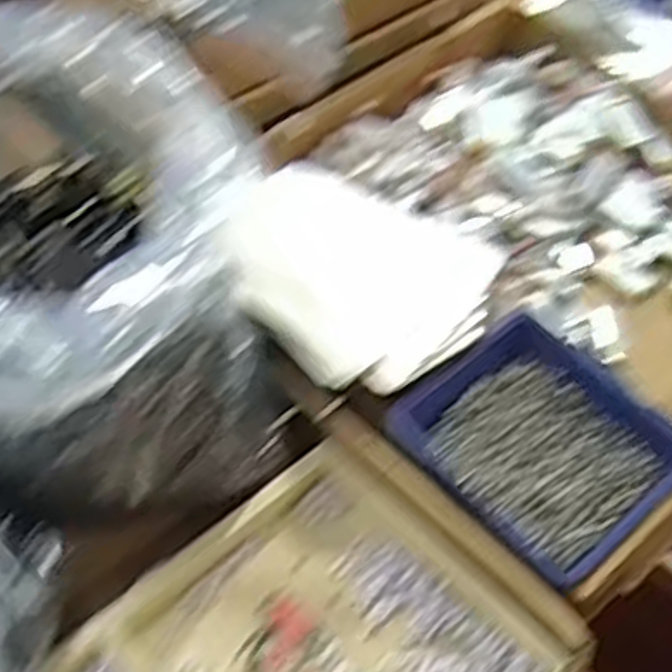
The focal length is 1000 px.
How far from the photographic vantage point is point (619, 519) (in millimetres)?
548

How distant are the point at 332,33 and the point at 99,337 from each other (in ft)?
0.991

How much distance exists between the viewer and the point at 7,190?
23.56 inches

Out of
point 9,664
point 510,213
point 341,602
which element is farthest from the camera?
point 510,213

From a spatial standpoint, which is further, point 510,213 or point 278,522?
point 510,213

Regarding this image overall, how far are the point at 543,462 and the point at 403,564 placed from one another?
10.1cm

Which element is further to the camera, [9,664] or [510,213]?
[510,213]

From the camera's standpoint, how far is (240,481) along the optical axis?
1.837ft

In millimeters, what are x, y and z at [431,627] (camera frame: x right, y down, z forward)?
(52, 159, 531)

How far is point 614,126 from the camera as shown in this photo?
28.81 inches

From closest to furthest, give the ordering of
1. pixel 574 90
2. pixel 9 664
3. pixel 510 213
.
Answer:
pixel 9 664, pixel 510 213, pixel 574 90

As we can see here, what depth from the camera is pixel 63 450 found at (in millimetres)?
485

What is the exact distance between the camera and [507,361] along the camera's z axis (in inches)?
23.51

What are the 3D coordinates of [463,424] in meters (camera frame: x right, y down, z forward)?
(0.076, 0.053, 0.582)

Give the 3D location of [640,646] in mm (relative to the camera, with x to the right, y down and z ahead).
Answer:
(310, 318, 976)

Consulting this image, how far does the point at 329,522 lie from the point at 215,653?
0.098 m

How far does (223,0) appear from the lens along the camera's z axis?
636mm

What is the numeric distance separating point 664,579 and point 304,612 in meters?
0.549

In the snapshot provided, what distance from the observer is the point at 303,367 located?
562mm

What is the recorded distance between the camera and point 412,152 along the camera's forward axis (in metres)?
0.714

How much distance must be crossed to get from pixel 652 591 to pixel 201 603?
584 mm

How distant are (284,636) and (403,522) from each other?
9.0cm

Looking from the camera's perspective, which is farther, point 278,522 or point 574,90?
point 574,90
